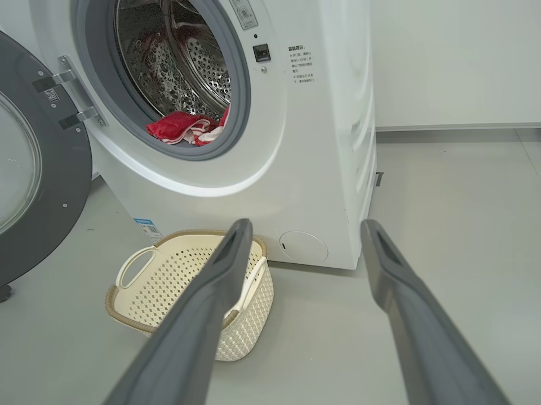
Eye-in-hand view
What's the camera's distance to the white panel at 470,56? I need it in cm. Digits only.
70.1
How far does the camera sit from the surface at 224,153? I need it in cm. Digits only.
50.8
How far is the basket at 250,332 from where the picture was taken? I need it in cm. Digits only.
47.3
